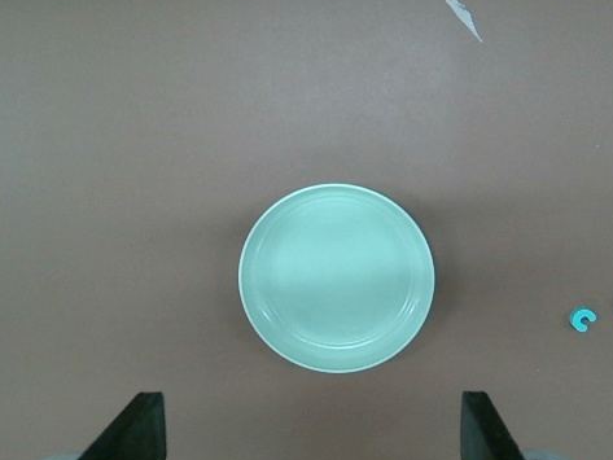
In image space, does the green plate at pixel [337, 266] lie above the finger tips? Yes
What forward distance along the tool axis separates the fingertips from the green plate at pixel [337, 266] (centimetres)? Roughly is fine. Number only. 36
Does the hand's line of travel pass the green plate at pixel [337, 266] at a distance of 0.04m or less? Yes
